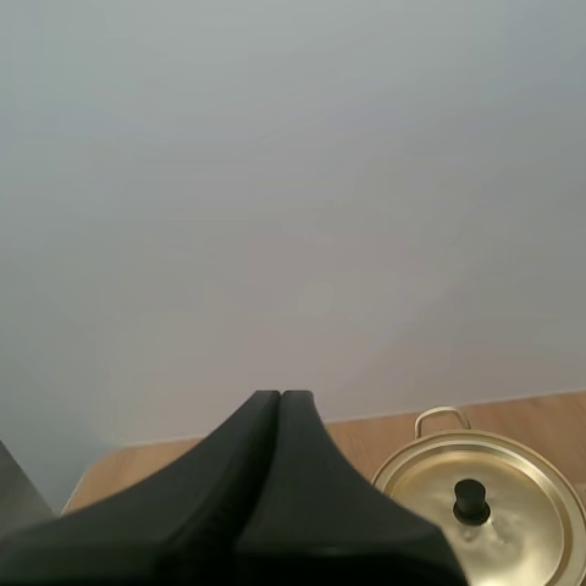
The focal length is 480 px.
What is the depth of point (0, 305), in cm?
50.7
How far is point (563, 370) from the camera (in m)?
0.559
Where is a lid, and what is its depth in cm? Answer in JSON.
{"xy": [510, 515], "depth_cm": 36.2}
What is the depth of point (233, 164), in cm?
43.9
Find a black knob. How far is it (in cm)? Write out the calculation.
Position in the image: (473, 512)
Opposite edges: (471, 479), (471, 524)
Size in the image = 524 - 479 = 45 px
Real size ~ 3.3 cm
Depth = focal length * real size / size in the image = 480 * 3.3 / 45 = 35.2 cm
